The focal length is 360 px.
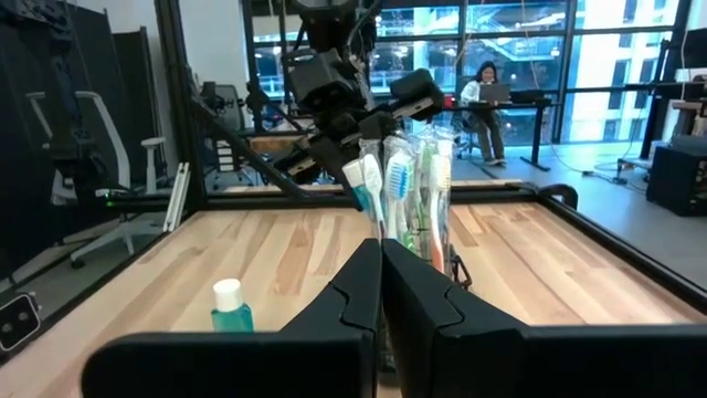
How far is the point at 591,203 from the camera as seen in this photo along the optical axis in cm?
279.5

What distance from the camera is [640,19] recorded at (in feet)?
12.72

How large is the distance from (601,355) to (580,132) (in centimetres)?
506.8

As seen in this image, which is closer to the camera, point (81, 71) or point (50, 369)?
point (50, 369)

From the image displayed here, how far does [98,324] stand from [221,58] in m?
3.68

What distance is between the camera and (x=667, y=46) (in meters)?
3.35

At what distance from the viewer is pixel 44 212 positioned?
240.8cm

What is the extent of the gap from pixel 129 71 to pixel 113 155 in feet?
4.34

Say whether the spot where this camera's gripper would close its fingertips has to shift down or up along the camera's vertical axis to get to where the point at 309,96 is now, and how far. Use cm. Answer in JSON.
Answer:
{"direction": "up", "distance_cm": 10.9}

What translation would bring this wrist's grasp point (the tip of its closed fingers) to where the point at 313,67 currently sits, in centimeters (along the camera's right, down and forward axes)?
(-4.5, -13.4, 21.3)

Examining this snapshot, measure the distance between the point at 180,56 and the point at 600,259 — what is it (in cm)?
78.6

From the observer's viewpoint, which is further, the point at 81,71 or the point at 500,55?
the point at 500,55

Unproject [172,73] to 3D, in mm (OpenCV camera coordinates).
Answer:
(-344, -237, 689)

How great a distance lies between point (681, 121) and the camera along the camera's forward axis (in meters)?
3.03

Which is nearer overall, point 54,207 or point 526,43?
point 54,207

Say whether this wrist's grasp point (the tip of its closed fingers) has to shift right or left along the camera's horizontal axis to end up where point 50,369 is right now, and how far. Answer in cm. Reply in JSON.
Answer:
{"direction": "left", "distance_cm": 29.7}

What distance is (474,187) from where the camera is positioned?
807 mm

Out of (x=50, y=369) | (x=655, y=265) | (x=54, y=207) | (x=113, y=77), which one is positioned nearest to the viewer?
(x=50, y=369)

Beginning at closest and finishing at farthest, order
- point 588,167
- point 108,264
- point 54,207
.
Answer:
point 108,264 < point 54,207 < point 588,167

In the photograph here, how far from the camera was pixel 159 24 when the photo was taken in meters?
0.66

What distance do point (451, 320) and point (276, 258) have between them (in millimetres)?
510

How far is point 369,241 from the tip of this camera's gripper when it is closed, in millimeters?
10

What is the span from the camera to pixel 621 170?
3485 millimetres

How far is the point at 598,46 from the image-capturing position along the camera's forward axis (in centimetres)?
399.6

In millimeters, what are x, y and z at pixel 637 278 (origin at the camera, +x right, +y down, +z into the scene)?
(365, 104, 454)

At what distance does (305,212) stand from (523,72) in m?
4.21

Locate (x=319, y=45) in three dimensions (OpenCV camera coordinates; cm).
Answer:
(-3.0, -14.1, 33.7)
